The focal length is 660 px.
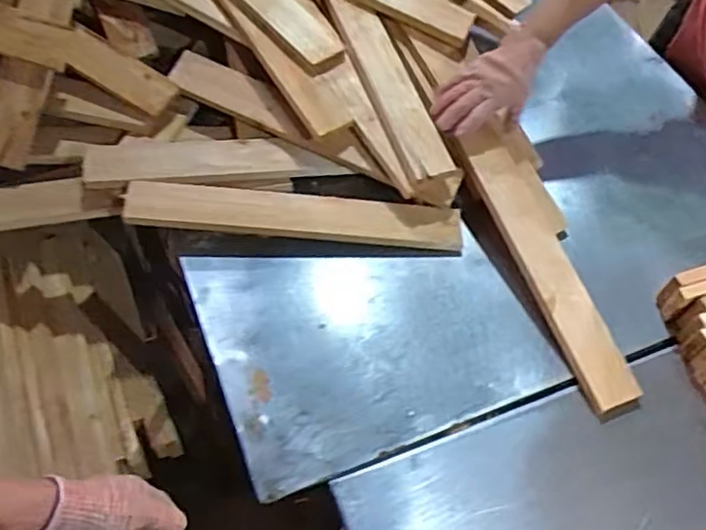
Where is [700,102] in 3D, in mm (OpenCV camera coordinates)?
(648, -303, 1222)

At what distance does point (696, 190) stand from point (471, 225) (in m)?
0.393

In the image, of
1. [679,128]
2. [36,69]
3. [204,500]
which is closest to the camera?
[36,69]

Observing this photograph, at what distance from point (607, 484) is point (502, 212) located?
0.388m

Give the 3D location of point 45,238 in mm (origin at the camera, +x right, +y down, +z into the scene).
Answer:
(-563, -48, 1198)

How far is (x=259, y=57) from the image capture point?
1.038 m

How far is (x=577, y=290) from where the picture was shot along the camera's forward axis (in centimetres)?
88.8

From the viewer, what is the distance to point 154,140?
101.8 centimetres

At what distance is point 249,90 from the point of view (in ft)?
3.457

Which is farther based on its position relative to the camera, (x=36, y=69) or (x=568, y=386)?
(x=36, y=69)

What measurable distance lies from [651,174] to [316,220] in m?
0.577

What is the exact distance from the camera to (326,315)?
3.040 ft

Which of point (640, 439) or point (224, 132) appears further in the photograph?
point (224, 132)

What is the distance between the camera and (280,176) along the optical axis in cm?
100.9

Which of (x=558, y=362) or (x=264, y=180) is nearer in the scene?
(x=558, y=362)

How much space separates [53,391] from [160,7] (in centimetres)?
63.9

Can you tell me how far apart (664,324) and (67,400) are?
2.943 feet

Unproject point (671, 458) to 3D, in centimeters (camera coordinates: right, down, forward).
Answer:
(40.9, 24.9, 84.1)

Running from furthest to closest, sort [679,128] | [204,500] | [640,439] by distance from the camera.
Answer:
[204,500]
[679,128]
[640,439]

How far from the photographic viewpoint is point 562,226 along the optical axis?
1019 millimetres

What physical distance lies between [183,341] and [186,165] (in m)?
0.425

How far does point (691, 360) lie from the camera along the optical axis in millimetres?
901

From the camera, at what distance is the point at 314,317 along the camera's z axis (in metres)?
0.925
